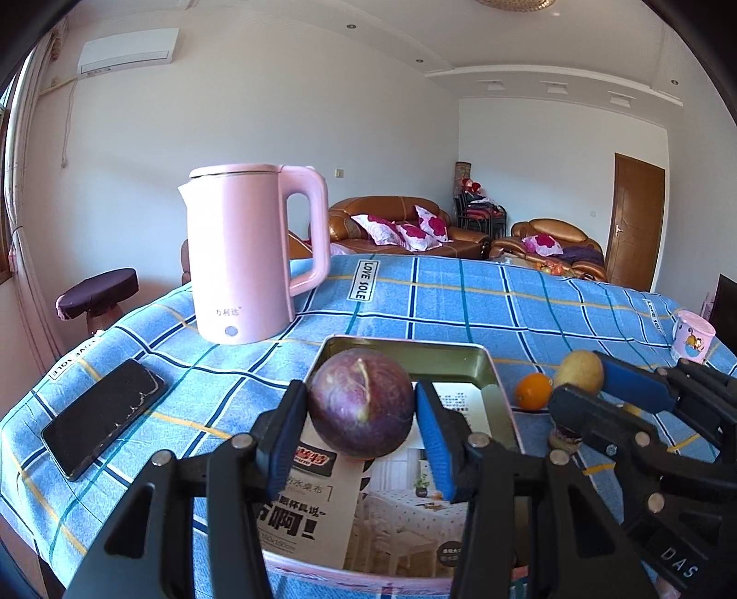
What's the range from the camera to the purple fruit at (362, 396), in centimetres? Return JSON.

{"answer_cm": 10.0}

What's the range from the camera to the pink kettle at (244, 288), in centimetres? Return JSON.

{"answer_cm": 30.9}

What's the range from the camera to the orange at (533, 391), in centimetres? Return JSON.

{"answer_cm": 21.3}

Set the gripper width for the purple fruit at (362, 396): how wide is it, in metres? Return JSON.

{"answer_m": 0.043}

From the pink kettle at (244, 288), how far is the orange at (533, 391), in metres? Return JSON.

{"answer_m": 0.323}

